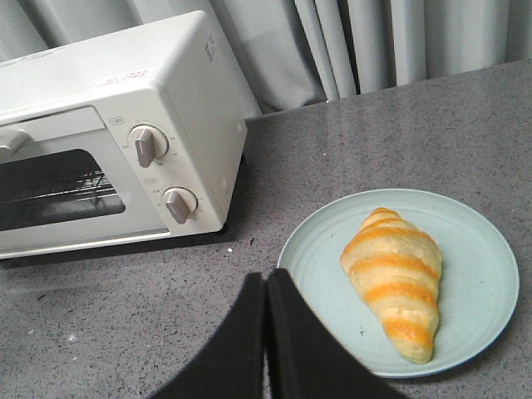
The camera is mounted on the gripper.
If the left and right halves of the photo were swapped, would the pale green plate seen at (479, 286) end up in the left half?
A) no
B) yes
B) yes
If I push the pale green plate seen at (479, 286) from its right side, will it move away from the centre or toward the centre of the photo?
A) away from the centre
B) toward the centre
B) toward the centre
